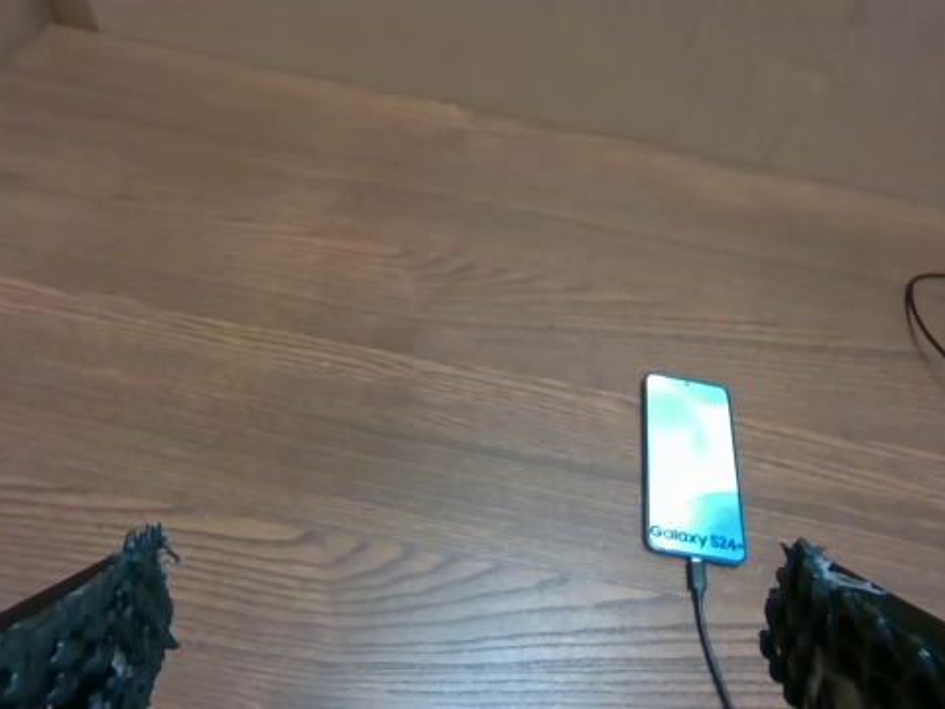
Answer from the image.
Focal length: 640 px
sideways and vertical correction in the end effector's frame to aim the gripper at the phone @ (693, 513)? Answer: 16.3 centimeters right and 24.6 centimeters down
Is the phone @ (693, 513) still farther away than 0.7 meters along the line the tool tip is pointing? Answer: No
